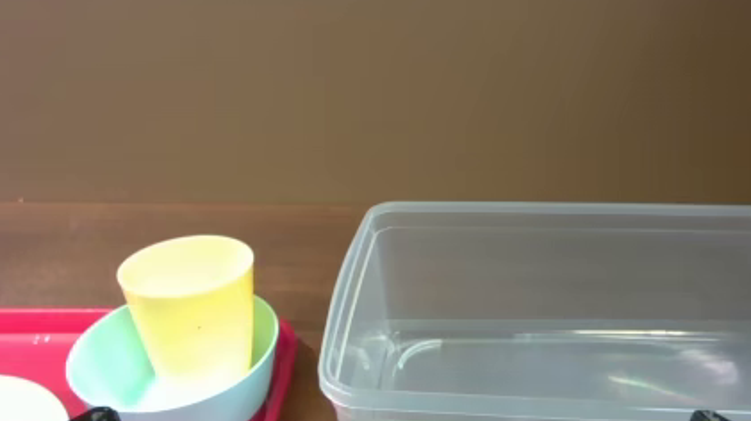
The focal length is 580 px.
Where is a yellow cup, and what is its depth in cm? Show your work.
Pixel: (184, 279)
Endpoints: (185, 238), (185, 377)
Size in pixels = 377 − 238 = 139 px
Actual size ≈ 8.4 cm
Depth = focal length × actual size / size in pixels = 580 × 8.4 / 139 = 35.1 cm
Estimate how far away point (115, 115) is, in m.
0.610
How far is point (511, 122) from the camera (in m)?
0.583
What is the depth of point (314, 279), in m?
0.496
